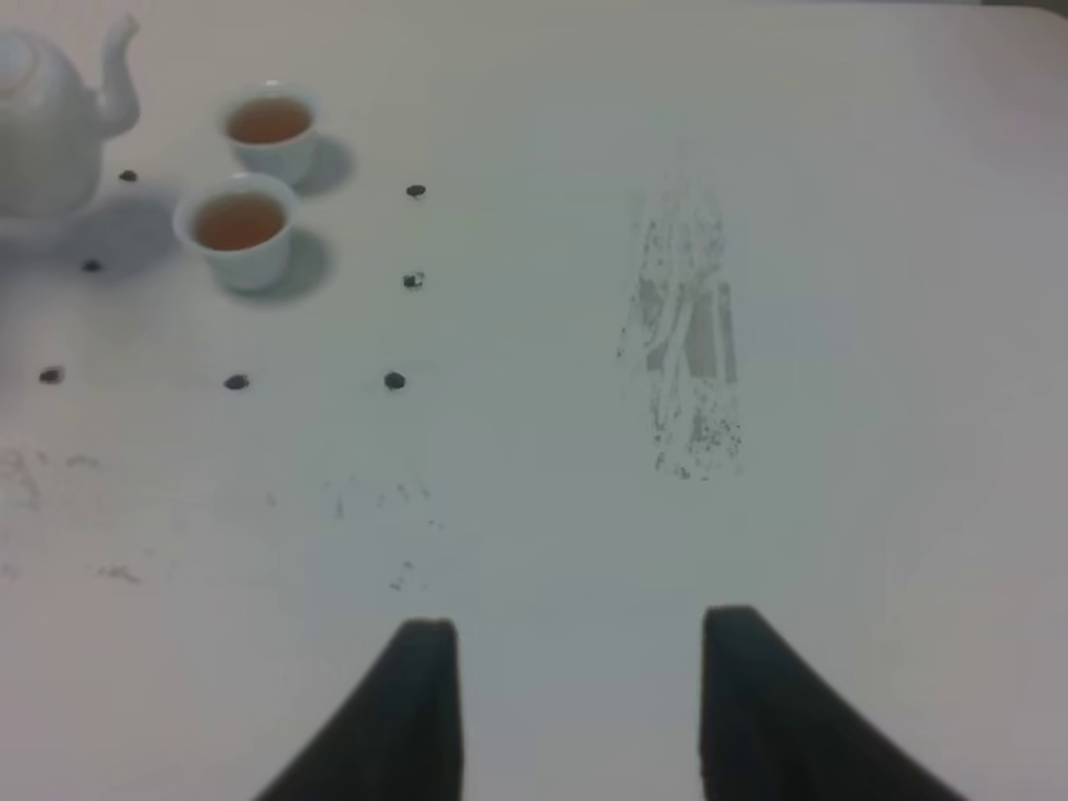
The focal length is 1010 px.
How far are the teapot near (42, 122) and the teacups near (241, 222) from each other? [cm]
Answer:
Looks like 10 centimetres.
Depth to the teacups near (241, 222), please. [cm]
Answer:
Somewhere near 51 centimetres.
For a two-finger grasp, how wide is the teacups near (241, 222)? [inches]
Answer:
Just about 2 inches.
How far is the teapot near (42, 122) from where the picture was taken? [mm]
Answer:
450 millimetres from the camera.
